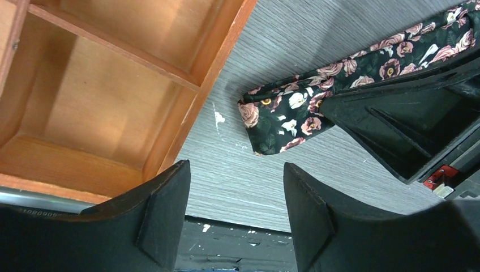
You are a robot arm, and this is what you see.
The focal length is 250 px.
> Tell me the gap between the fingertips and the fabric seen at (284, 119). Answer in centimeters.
5.5
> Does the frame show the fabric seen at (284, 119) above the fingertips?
yes
